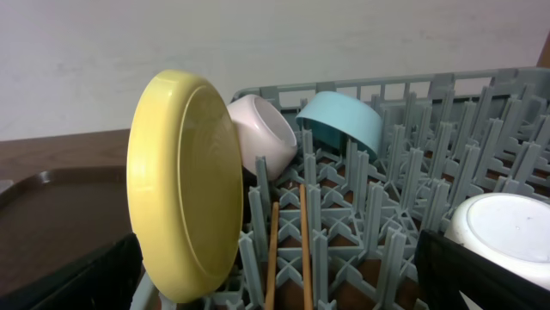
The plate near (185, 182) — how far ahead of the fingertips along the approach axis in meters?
0.075 m.
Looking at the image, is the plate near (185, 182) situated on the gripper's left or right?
Left.
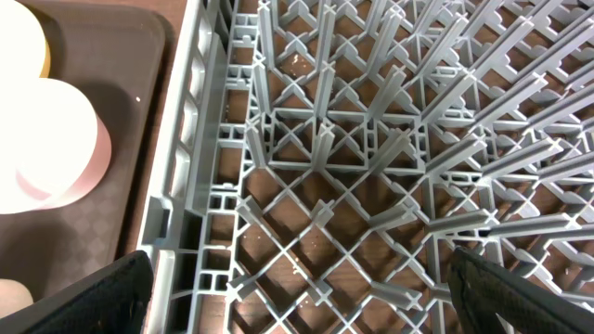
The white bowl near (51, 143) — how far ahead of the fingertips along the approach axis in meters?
0.203 m.
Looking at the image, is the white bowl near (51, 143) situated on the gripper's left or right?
Left.
